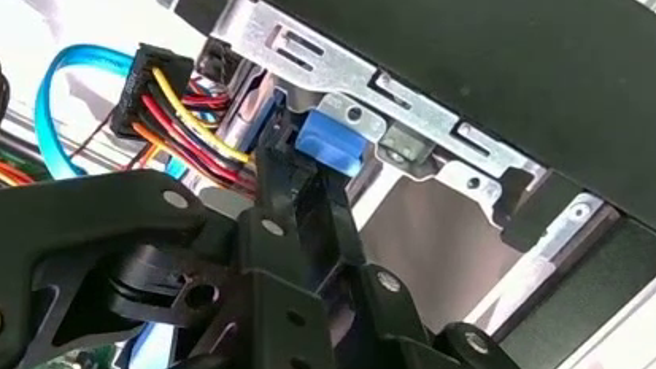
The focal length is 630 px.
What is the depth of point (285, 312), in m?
0.093
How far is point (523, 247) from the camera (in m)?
0.153
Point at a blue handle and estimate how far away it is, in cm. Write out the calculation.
Pixel: (326, 143)
Edge pixels: (301, 127), (362, 158)
Size in the image = sqrt((362 - 301)^2 + (158 - 127)^2) = 68 px
Actual size ≈ 1.7 cm
Depth = focal length * actual size / size in the image = 630 * 1.7 / 68 = 15.8 cm
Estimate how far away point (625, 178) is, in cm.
13.9
